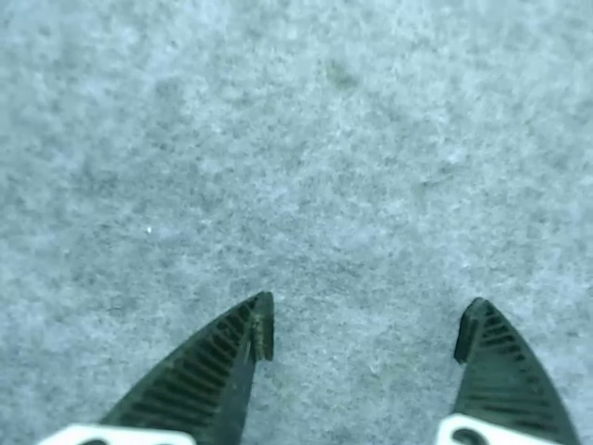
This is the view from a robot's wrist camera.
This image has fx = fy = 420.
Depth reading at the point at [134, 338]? About 126 millimetres.
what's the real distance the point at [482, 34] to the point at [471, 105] Close to 20 millimetres.
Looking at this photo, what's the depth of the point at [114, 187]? Somewhere near 121 millimetres.
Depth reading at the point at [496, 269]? It's 129 millimetres away.
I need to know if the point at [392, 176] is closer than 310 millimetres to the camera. Yes.
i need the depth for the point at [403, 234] Around 126 millimetres.
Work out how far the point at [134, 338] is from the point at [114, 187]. Somewhere around 45 millimetres.
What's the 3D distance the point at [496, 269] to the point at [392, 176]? Looks like 43 millimetres.
